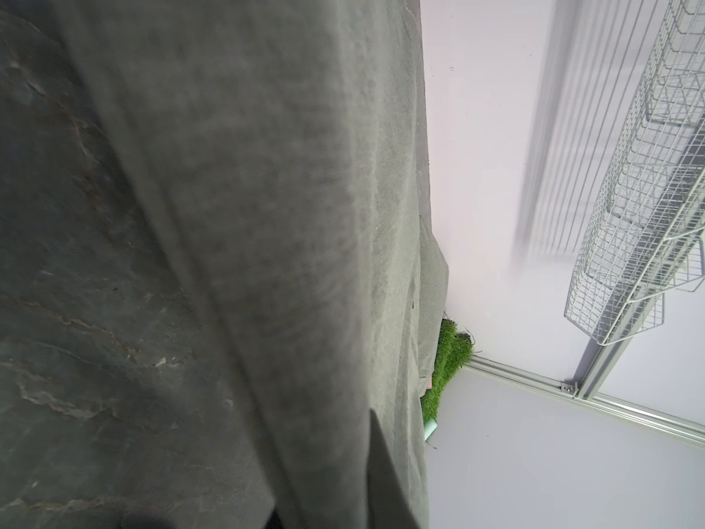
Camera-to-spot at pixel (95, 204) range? 0.126 m
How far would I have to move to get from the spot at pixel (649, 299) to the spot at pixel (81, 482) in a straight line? 0.787 m
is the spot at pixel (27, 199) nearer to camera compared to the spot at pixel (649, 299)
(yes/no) Yes
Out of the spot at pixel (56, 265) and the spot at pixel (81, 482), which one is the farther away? The spot at pixel (81, 482)
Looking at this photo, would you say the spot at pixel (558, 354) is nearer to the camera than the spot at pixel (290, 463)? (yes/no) No
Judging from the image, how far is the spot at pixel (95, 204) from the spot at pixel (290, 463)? 0.136 m
